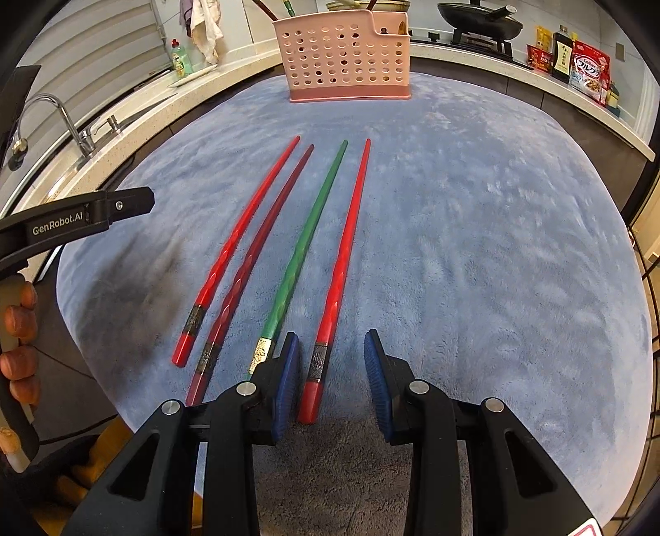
Query: How distant is the surface at (248, 210) from the surface at (479, 146)?
A. 23.8 cm
B. 11.8 cm
Result: A
Query: Give the depth of the surface at (415, 87) relative to the camera.
A. 8.3 cm
B. 16.7 cm
C. 68.7 cm
D. 33.9 cm
Result: D
Query: What's the range from the camera to the surface at (478, 391)?
A. 10.2 cm
B. 21.3 cm
Result: A
Query: How far away does the surface at (248, 210) sit from the point where this was shot?
A. 18.3 cm
B. 69.0 cm
C. 9.4 cm
D. 35.5 cm
Result: A
